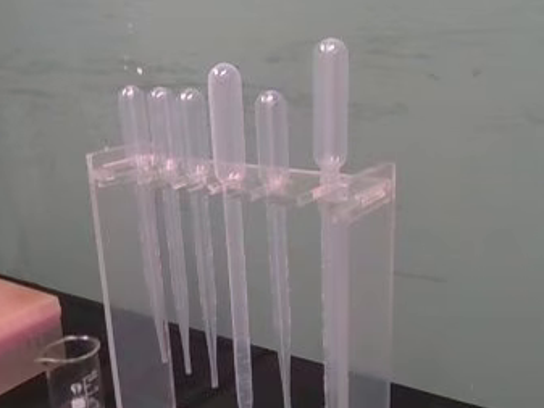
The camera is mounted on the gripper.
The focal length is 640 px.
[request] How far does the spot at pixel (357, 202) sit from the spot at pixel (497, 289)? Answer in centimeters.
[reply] About 45.6cm.
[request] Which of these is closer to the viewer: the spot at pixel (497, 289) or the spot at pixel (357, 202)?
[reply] The spot at pixel (357, 202).
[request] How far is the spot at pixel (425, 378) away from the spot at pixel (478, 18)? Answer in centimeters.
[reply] About 39.6cm.
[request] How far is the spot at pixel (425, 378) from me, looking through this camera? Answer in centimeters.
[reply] About 73.1cm.
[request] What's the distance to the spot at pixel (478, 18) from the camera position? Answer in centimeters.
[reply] About 60.7cm.
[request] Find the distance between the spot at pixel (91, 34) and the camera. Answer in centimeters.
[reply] About 88.6cm.
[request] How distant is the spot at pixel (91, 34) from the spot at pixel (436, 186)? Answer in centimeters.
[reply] About 52.1cm.
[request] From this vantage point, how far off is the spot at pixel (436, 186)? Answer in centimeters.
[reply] About 67.0cm.
